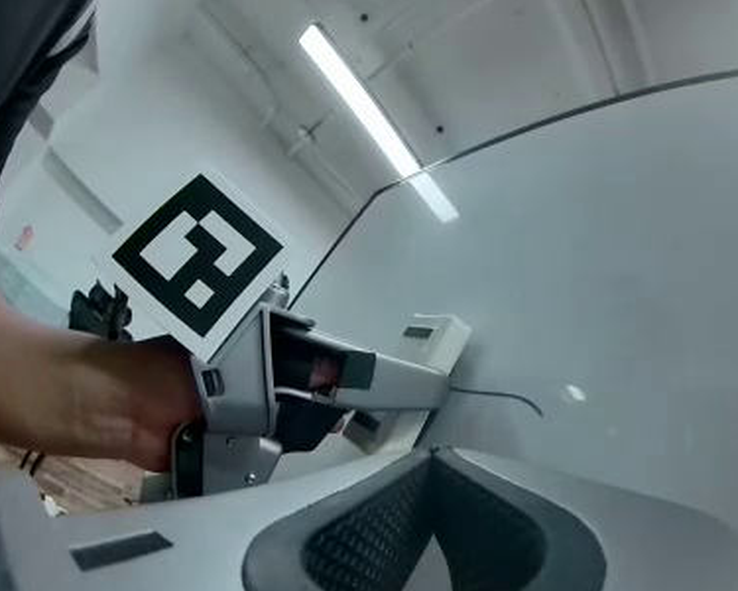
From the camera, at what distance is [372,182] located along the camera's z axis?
292.6 cm

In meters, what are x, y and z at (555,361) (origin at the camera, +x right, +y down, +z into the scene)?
(0.108, 0.040, 0.149)

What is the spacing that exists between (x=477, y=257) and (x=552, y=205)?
9.1cm

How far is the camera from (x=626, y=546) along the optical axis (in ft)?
0.150

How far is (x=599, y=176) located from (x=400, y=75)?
244.7 centimetres

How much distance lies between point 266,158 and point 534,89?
104.17 inches

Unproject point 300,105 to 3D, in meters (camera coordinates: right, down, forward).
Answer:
(-0.717, -1.755, 2.561)

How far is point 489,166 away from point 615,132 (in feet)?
0.648

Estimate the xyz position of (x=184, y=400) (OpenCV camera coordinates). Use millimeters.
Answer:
(-87, 47, 129)

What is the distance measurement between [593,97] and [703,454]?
2.381m

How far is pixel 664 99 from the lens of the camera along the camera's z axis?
20.2cm

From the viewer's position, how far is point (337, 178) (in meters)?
3.057

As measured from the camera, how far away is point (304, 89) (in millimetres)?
2425

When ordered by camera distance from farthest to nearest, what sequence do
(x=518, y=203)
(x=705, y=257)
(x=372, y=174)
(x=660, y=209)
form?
(x=372, y=174) → (x=518, y=203) → (x=660, y=209) → (x=705, y=257)

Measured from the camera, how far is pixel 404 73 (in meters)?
2.015

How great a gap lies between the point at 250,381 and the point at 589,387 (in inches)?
6.53

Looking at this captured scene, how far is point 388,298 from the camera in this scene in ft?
1.180

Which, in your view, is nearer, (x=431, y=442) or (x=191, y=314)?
(x=191, y=314)

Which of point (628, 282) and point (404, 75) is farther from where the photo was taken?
point (404, 75)

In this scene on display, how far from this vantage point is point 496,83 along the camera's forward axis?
1.745 metres

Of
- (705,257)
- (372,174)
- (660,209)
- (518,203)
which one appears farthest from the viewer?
(372,174)

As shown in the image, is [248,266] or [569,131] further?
[569,131]

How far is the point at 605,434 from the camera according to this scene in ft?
0.341
